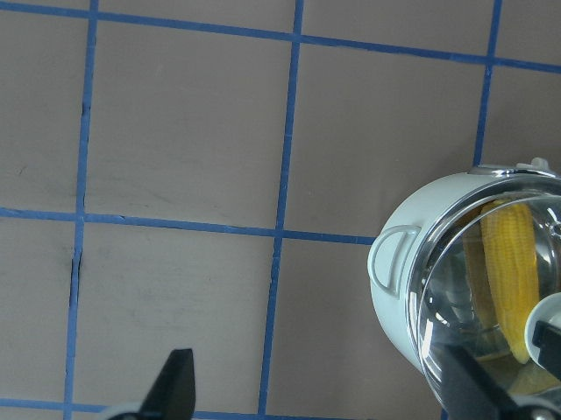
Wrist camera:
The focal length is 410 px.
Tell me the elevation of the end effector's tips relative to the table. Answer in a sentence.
I'd estimate 34.5 cm.

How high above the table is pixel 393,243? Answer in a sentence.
It's 8.9 cm up.

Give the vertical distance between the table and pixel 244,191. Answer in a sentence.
Its height is 0.0 cm.

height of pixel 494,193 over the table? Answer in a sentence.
Its height is 12.6 cm.

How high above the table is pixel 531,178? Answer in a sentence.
It's 12.8 cm up.

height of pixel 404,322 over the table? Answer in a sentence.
It's 13.3 cm up.

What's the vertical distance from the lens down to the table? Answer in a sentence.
The camera is at 50.0 cm.

